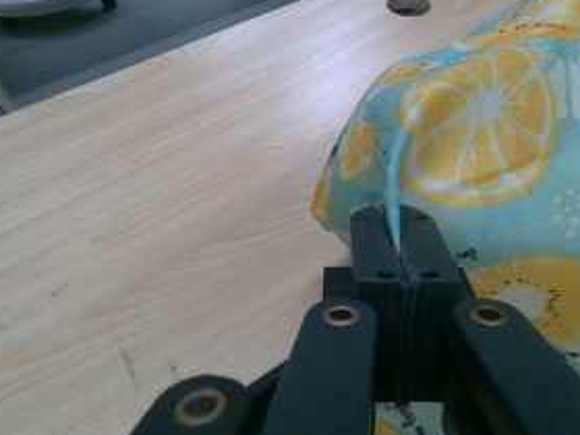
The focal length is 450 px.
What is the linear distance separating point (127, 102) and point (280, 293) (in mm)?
242

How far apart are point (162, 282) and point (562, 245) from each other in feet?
0.807

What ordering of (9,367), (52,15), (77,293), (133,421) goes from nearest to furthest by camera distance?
(133,421) < (9,367) < (77,293) < (52,15)

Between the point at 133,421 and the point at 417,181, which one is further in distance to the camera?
the point at 133,421

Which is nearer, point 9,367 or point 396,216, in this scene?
point 396,216

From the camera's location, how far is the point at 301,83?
410 millimetres

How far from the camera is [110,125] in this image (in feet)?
1.306

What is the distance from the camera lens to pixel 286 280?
0.290m

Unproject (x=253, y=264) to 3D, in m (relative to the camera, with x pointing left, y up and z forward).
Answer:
(0.023, -0.031, 0.300)

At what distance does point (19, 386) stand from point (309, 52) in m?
0.352

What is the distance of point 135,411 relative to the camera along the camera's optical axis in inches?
9.93

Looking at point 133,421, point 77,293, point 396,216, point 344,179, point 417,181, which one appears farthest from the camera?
point 77,293

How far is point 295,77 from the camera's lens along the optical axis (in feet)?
1.367

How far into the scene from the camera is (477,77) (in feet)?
0.396

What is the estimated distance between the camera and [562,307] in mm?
113

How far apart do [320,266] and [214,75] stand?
232mm

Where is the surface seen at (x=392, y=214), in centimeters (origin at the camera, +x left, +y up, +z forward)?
(-2.4, 0.1, 10.4)

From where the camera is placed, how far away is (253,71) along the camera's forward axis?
0.428m

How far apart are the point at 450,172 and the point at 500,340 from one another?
0.224 feet

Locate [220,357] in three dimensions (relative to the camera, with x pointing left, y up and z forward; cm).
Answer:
(3.9, -8.1, 26.5)

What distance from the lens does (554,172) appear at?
11.5 cm

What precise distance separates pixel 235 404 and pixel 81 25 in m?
1.831

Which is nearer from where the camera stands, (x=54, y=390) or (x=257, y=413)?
(x=257, y=413)
